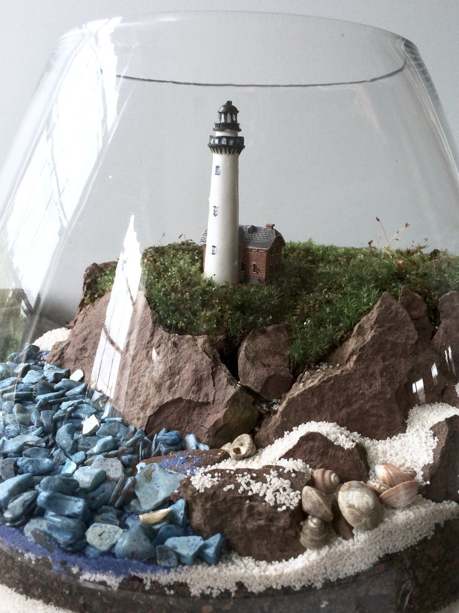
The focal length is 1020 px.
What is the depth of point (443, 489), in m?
0.37
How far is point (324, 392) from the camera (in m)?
0.38
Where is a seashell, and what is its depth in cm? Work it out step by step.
Location: (359, 505)
Endpoints: (345, 483), (374, 527)
Size in pixels = sqrt((374 - 345)^2 + (527 - 483)^2) = 53 px
Real size: about 1.8 cm
Distance = focal length * real size / size in pixels = 1020 * 1.8 / 53 = 34.6 cm
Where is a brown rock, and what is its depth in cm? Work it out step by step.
Location: (156, 372)
Endpoints: (74, 325), (250, 428)
Size in pixels = sqrt((250 - 74)^2 + (428 - 325)^2) = 204 px
Real size: about 7.6 cm
Distance = focal length * real size / size in pixels = 1020 * 7.6 / 204 = 38.0 cm
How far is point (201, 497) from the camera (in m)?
0.35
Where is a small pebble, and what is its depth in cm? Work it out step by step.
Location: (103, 535)
Endpoints: (86, 537), (122, 533)
Size in pixels = sqrt((122 - 86)^2 + (537 - 533)^2) = 36 px
Real size: about 1.2 cm
Distance = focal length * real size / size in pixels = 1020 * 1.2 / 36 = 34.0 cm
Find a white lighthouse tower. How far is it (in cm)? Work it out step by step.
Location: (224, 200)
Endpoints: (221, 284), (229, 100)
Size in pixels = sqrt((229 - 221)^2 + (284 - 100)^2) = 184 px
Real size: about 7.1 cm
Distance = focal length * real size / size in pixels = 1020 * 7.1 / 184 = 39.4 cm
